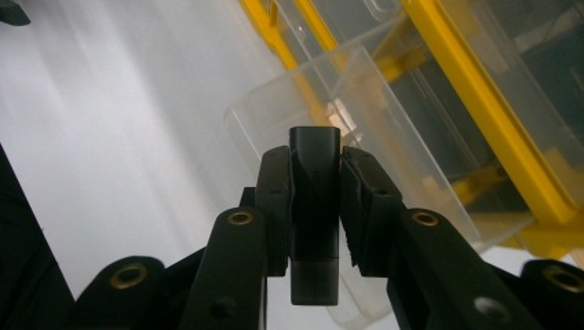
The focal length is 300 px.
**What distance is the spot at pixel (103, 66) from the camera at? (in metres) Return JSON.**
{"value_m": 0.327}

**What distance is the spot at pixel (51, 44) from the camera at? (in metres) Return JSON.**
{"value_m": 0.323}

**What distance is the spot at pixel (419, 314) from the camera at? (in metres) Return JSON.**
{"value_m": 0.061}

